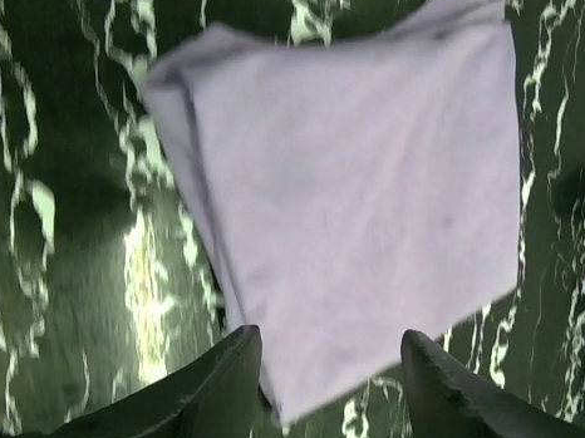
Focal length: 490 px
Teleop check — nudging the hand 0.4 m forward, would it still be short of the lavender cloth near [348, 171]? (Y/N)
N.
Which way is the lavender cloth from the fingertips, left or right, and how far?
Maybe 0.008 m right.
